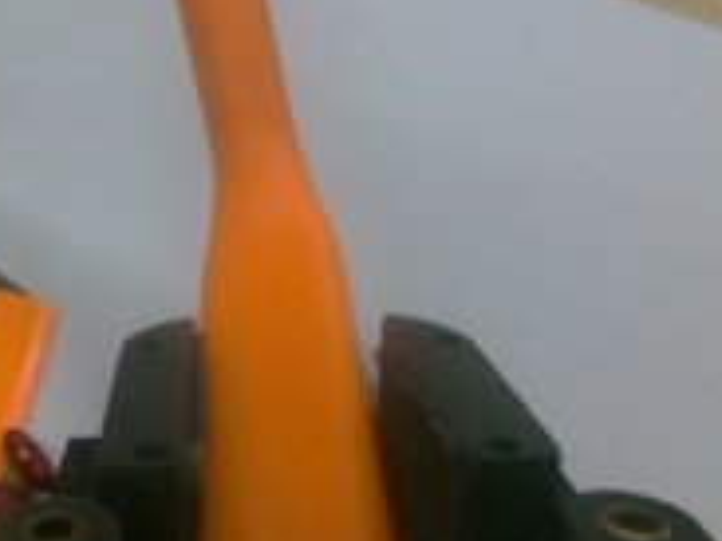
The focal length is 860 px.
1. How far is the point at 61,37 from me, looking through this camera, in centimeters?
29.5 cm
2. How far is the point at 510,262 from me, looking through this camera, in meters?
0.236 m
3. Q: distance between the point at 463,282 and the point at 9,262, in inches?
4.5 in
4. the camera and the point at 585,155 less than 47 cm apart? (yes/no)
Yes
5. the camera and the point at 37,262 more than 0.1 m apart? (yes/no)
Yes
